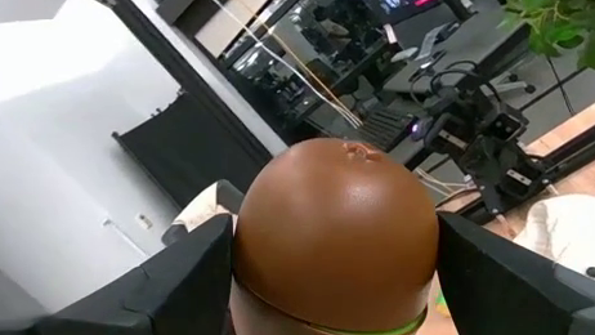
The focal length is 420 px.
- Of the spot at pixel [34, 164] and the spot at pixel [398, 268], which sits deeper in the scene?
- The spot at pixel [34, 164]
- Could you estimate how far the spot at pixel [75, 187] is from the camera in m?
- About 2.85 metres
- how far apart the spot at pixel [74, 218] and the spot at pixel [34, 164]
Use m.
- About 0.45 metres
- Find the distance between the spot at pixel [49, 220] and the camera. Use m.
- About 2.88 metres
